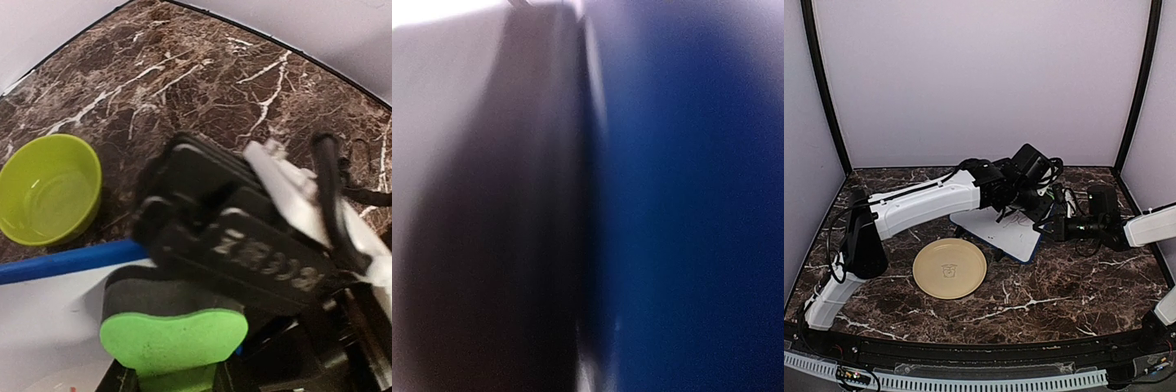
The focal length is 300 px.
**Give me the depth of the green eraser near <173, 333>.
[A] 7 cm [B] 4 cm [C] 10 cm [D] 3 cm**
[A] 7 cm

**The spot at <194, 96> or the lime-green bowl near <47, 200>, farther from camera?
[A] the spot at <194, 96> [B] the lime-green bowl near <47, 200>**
[A] the spot at <194, 96>

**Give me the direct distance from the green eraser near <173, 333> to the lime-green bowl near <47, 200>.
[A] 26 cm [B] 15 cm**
[A] 26 cm

